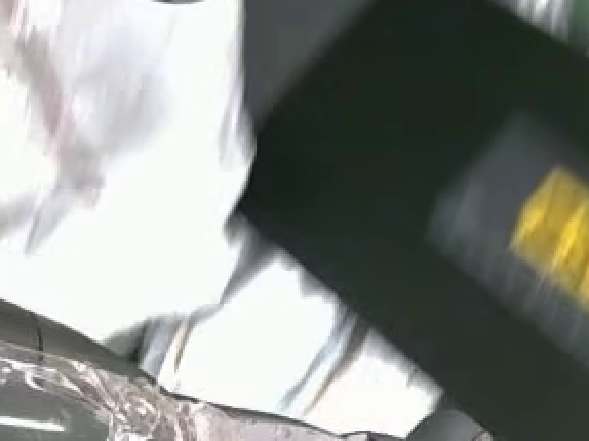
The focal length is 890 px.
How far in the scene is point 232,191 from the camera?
0.39m

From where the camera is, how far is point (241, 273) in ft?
1.42

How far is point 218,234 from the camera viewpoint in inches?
15.93

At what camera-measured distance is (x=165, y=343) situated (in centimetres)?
42.8
